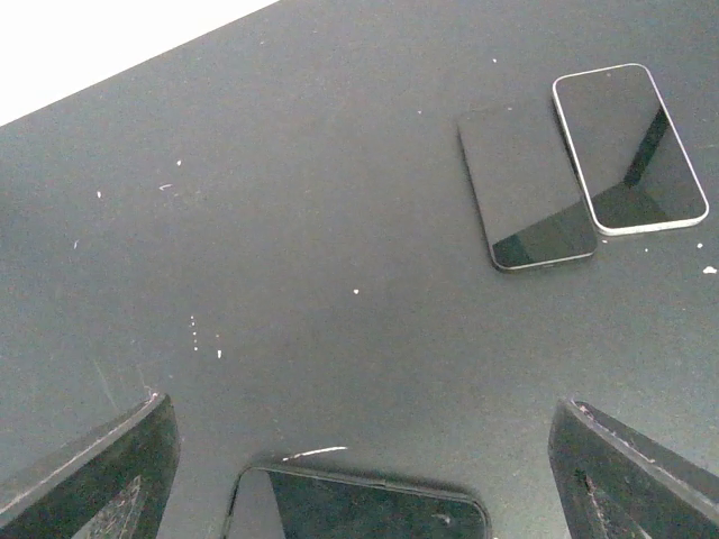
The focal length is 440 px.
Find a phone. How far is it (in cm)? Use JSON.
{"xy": [635, 171], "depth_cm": 30.9}
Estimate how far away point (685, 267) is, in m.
0.279
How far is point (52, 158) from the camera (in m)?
0.465
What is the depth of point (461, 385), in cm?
27.7
